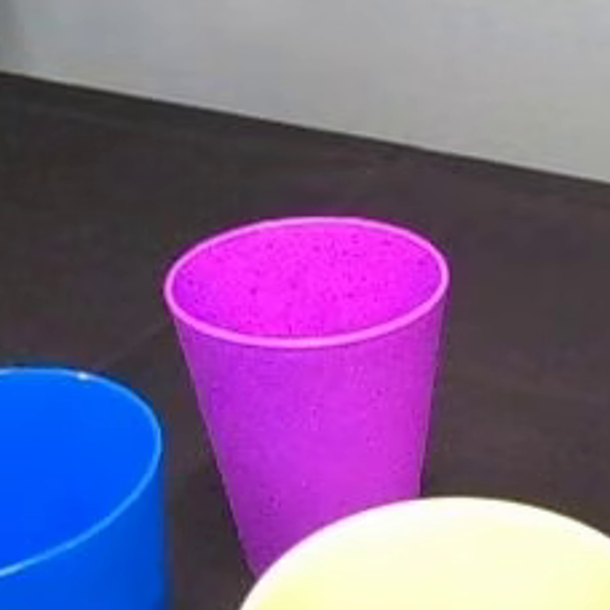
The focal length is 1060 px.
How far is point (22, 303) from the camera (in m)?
0.405
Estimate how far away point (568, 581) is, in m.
0.176
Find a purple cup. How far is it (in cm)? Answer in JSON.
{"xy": [311, 317], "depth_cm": 27.7}
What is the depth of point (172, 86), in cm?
95.7
